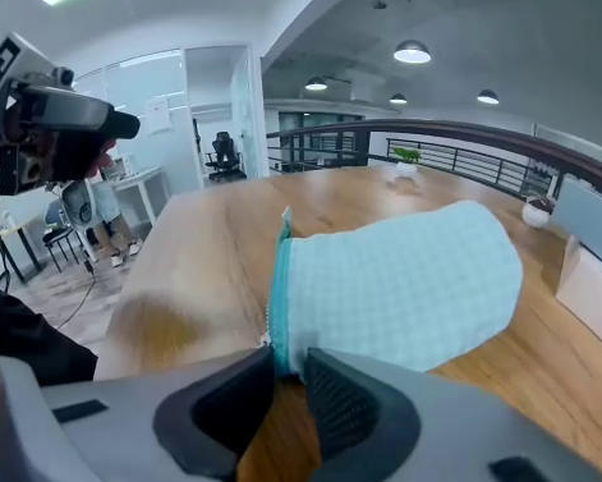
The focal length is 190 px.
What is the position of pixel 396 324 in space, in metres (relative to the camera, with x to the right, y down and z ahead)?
(0.064, 0.054, 0.114)

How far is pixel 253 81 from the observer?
2205 millimetres

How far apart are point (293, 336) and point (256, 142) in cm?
301.3

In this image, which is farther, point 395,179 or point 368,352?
point 395,179

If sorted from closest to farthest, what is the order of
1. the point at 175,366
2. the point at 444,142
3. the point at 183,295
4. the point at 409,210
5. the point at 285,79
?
the point at 175,366
the point at 183,295
the point at 409,210
the point at 285,79
the point at 444,142

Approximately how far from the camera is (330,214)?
0.972 feet

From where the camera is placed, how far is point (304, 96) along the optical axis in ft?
14.108

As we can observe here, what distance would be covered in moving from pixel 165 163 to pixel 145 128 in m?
0.539

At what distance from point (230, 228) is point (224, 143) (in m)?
4.290

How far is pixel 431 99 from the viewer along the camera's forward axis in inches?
157.32

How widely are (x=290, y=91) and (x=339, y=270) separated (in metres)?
5.459

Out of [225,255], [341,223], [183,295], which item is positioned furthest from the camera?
[341,223]

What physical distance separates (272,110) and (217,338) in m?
5.729

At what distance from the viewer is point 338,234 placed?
19.9cm

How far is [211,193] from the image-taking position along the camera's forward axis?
44.9 cm

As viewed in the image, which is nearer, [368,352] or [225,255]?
[368,352]

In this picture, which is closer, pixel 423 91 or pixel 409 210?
pixel 409 210

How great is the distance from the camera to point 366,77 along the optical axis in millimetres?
4116

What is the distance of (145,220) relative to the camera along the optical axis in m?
2.257

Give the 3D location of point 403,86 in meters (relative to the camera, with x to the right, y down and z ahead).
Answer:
(2.851, -4.321, 4.283)

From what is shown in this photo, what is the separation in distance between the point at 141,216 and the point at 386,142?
22.756 ft

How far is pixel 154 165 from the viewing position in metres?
2.117

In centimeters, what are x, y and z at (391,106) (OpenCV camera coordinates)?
(264.4, -392.0, 477.8)
